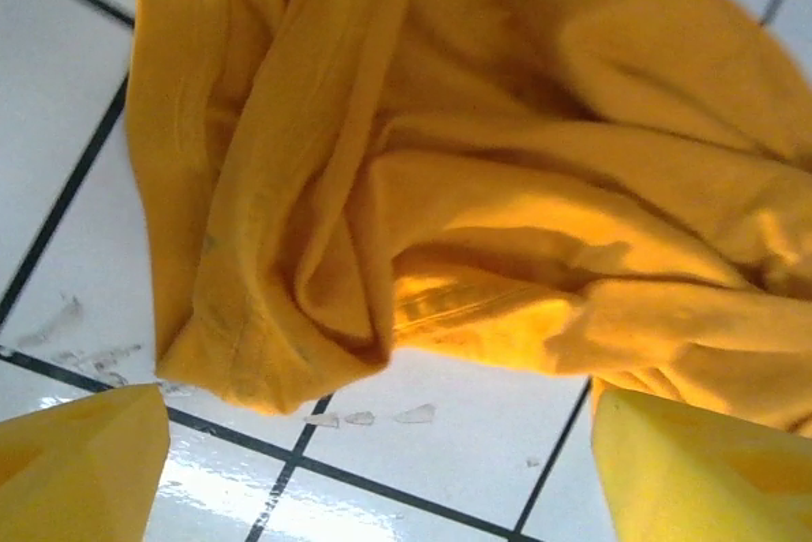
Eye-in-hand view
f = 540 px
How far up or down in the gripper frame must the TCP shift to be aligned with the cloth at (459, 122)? up by 2.7 centimetres
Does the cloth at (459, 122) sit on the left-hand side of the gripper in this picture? no
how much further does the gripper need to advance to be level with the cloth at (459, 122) 8.5 centimetres
